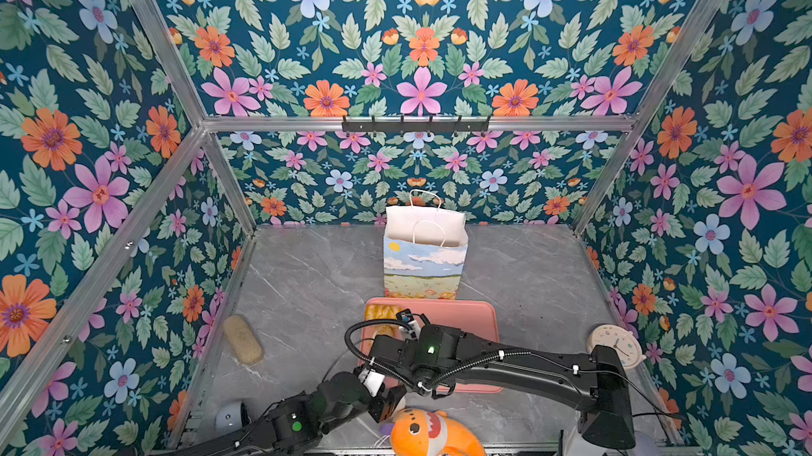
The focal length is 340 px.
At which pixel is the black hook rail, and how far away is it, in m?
(347, 126), 0.936 m
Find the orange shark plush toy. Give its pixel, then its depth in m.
(417, 435), 0.718 m
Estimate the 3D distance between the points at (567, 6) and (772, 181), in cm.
52.5
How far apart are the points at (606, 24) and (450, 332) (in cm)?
78.3
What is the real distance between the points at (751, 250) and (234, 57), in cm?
118.6
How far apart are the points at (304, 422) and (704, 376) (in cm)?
87.3
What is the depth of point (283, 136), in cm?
99.8
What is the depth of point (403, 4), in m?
0.743
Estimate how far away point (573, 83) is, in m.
0.877
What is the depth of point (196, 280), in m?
0.979
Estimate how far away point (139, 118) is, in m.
0.755
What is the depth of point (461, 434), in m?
0.765
